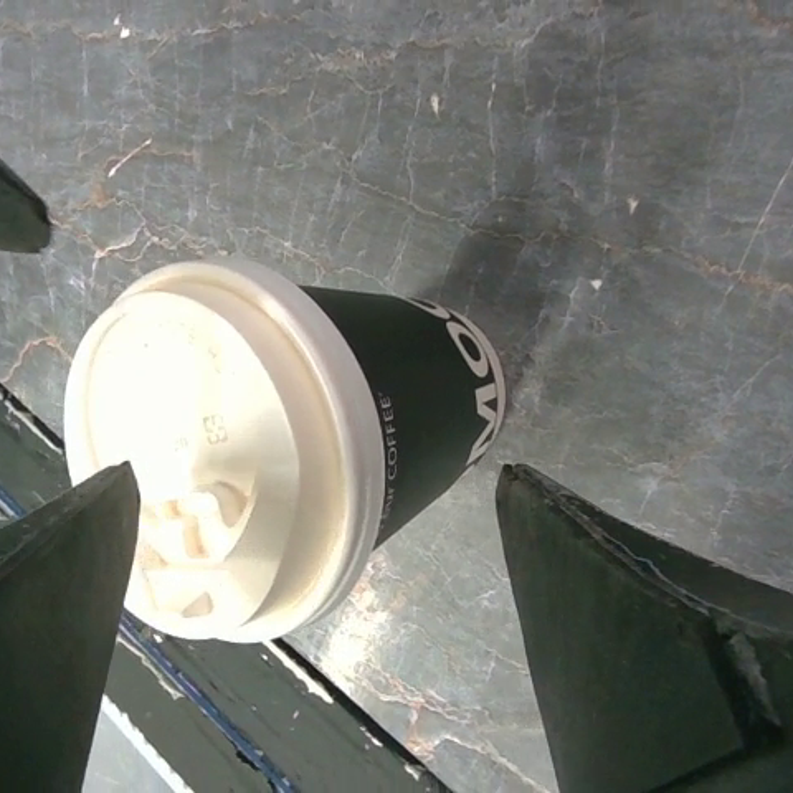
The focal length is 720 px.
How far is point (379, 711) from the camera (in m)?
0.289
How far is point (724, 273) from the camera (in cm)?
19.2
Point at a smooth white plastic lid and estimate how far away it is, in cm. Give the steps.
Location: (217, 392)
Opposite edges: (152, 274), (302, 623)
Size in pixels = sqrt((302 - 152)**2 + (623 - 274)**2) = 380 px
Real size ~ 8.2 cm
Distance from the camera = focal length * real size / size in pixels = 720 * 8.2 / 380 = 15.5 cm
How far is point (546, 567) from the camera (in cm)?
11.2
